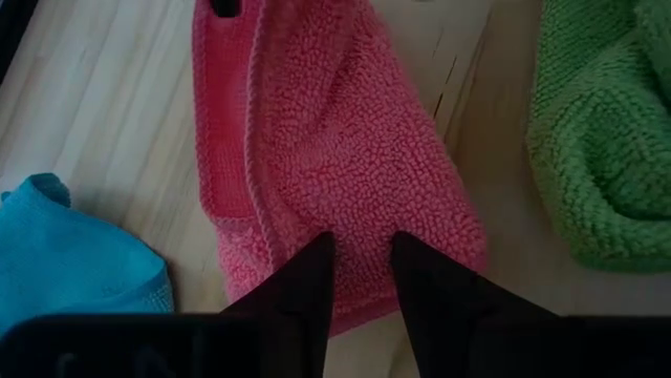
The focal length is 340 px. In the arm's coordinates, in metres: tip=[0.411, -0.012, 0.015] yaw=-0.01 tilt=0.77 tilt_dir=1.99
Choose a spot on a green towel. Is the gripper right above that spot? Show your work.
Green towel: pixel (608, 126)
Where the gripper would land: (369, 251)
Gap right in the picture ~ 0.066 m
Gap up in the picture ~ 0.024 m
Picture right, in the arm's axes = (cos(yaw), sin(yaw)) = (cos(-0.01), sin(-0.01)) = (1.000, -0.010)
Picture up, in the arm's axes = (-sin(yaw), cos(yaw)) = (0.010, 1.000)
Move = gap right * picture right + gap up * picture up = 0.066 * (1.000, -0.010) + 0.024 * (0.010, 1.000) = (0.066, 0.023) m
New position = tip + move = (0.411, -0.012) + (0.066, 0.023) = (0.477, 0.011) m
Distance to move = sqrt(0.066**2 + 0.023**2) = 0.070 m
Lined up (within 0.02 m)? 0.070 >= 0.02, so no
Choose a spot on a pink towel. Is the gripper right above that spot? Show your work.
Pink towel: pixel (326, 138)
Where the gripper would land: (369, 251)
Gap right in the picture ~ -0.009 m
Gap up in the picture ~ 0.036 m
Picture right, in the arm's axes = (cos(yaw), sin(yaw)) = (cos(-0.01), sin(-0.01)) = (1.000, -0.010)
Picture up, in the arm's axes = (-sin(yaw), cos(yaw)) = (0.010, 1.000)
Move = gap right * picture right + gap up * picture up = -0.009 * (1.000, -0.010) + 0.036 * (0.010, 1.000) = (-0.009, 0.036) m
New position = tip + move = (0.411, -0.012) + (-0.009, 0.036) = (0.402, 0.024) m
Distance to move = sqrt((-0.009)**2 + 0.036**2) = 0.037 m
Lined up (within 0.02 m)? 0.037 >= 0.02, so no
